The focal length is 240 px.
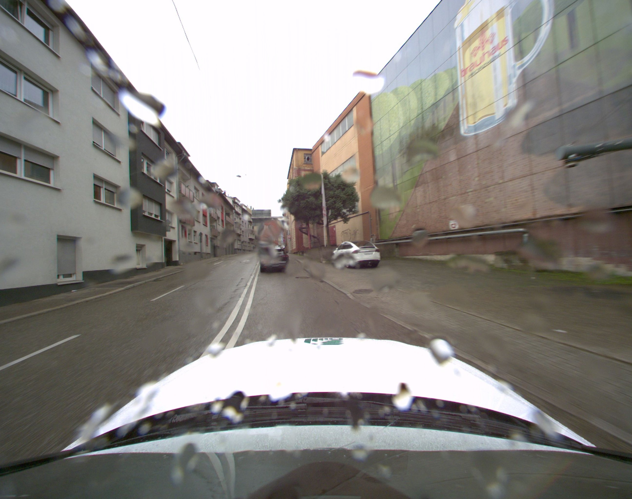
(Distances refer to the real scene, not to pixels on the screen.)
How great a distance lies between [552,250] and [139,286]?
20470mm

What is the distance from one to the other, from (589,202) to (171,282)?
66.5 ft

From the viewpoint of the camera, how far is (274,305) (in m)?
6.63

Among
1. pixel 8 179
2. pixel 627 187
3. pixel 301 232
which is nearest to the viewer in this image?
pixel 8 179

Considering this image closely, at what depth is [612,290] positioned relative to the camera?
742 centimetres

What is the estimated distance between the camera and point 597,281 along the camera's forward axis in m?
8.77

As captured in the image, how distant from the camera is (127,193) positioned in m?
14.6

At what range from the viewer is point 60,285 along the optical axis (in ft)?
31.8

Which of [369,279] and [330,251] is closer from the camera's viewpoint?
[369,279]

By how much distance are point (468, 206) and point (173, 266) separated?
24505mm

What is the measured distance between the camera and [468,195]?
15.1m

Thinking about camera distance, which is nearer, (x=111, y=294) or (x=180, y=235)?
(x=111, y=294)

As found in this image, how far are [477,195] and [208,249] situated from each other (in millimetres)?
32715

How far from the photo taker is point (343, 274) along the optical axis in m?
12.7

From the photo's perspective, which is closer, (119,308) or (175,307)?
(175,307)

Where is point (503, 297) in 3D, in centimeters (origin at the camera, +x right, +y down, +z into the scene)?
(527, 141, 682)

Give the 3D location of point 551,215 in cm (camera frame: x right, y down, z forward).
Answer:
(1113, -153, 1141)

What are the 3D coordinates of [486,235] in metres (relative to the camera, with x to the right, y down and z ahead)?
(9.53, -0.70, 13.59)

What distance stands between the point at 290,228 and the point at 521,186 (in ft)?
129

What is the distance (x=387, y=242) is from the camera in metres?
22.0

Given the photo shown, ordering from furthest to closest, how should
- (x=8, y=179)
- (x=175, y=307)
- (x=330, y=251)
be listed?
(x=330, y=251)
(x=8, y=179)
(x=175, y=307)

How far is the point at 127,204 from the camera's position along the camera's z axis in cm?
1455

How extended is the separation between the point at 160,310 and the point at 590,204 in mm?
16915
